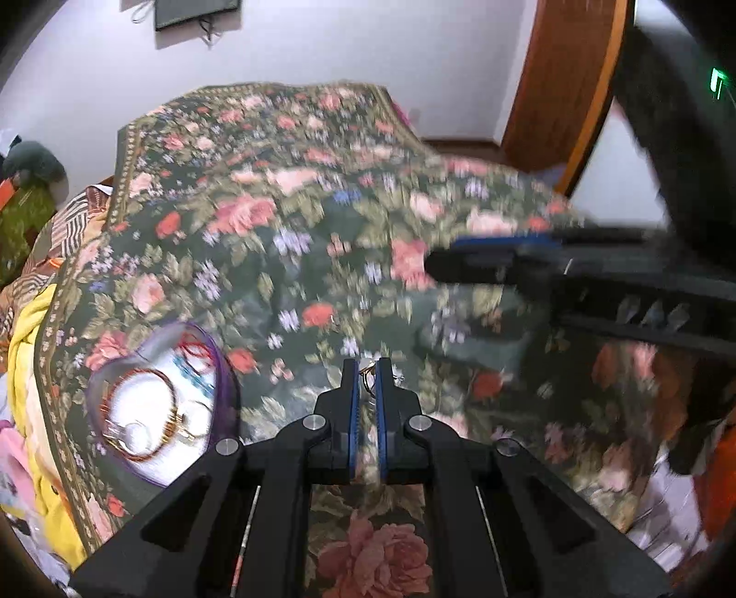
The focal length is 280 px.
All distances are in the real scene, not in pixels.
The straight-line distance between point (365, 340) and point (343, 312) is 3 centimeters.
Taking depth into account, point (358, 515) and point (250, 242) are 20 centimeters apart.
Point (485, 123) appears at a camera distance of 182 centimeters.
Comparing how far point (369, 282) and point (358, 515) are from the camera, the farther is point (369, 282).
By my estimate, point (343, 312) is 20 centimeters from the camera.
Between point (250, 242) and point (562, 147), the more distant from the lens is point (562, 147).
Point (365, 340) has a depth from the camera of 19 centimeters.
The segment joining point (369, 282) and point (485, 123) has a length of 231 centimeters.
